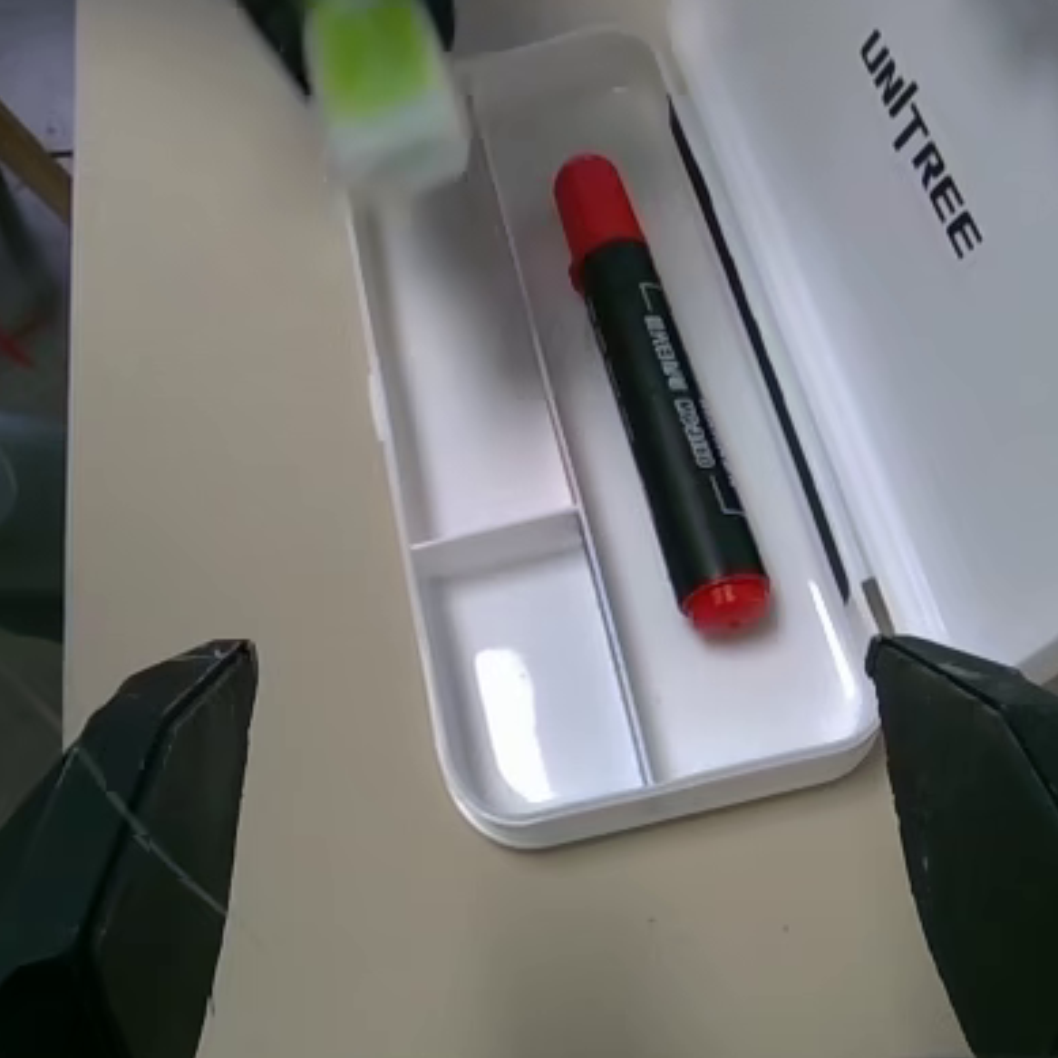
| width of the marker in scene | 1.6 centimetres |
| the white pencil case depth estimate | 21.6 centimetres |
